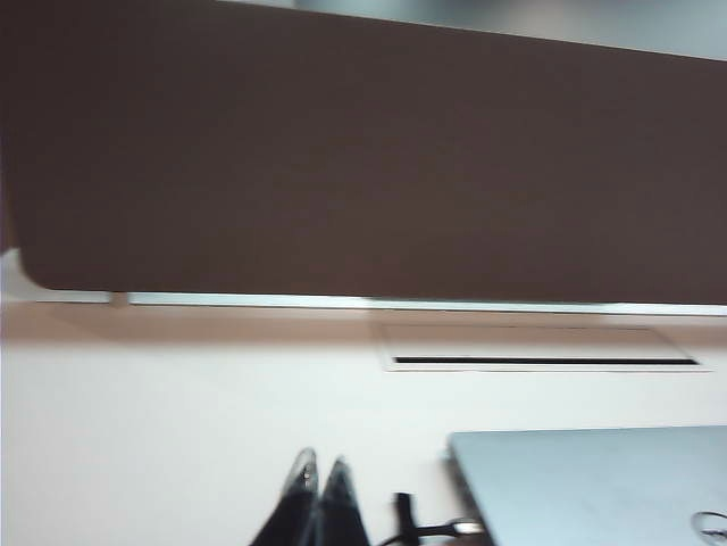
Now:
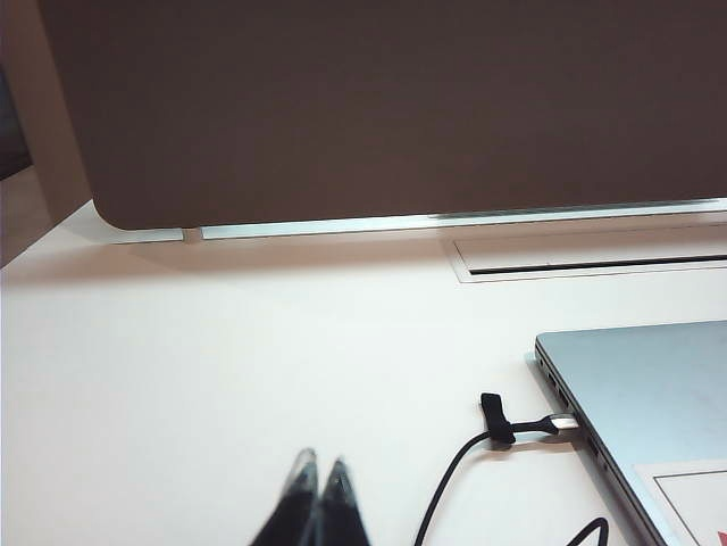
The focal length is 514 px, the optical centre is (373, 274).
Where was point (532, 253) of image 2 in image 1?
[453, 343]
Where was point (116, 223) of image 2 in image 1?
[42, 281]
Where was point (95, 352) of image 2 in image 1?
[1, 426]
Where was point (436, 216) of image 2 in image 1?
[366, 298]
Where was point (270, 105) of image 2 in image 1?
[215, 183]
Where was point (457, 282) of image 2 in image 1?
[380, 370]
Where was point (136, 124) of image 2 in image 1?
[75, 188]
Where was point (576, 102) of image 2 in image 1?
[498, 210]
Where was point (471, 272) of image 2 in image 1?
[395, 360]
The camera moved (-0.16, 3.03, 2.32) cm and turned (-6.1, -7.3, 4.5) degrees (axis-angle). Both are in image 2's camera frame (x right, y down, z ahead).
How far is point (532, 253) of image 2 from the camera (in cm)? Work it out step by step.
Match in image 1: (453, 343)
Lens distortion: small
Without the rotation = (453, 343) rotated by (6.1, 7.3, -4.5) degrees = (524, 280)
Parallax in y = 280 - 253 = 27 px
Pixels from centre = 280 - 274 = 6 px
Depth = (focal length × move down - pixels from centre × move ahead) / parallax = (514 × 3.03 - 6 × 2.32) / 27 = (1557.42 - 13.92) / 27 = 1543.5 / 27 = 57.2 cm
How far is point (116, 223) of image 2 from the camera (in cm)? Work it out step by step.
Match in image 1: (42, 281)
Lens distortion: small
Without the rotation = (42, 281) rotated by (6.1, 7.3, -4.5) degrees = (127, 249)
Parallax in y = 249 - 223 = 26 px
Pixels from centre = 249 - 274 = -25 px
Depth = (focal length × move down - pixels from centre × move ahead) / parallax = (514 × 3.03 - (-25) × 2.32) / 26 = (1557.42 - (-58)) / 26 = 1615.42 / 26 = 62.1 cm
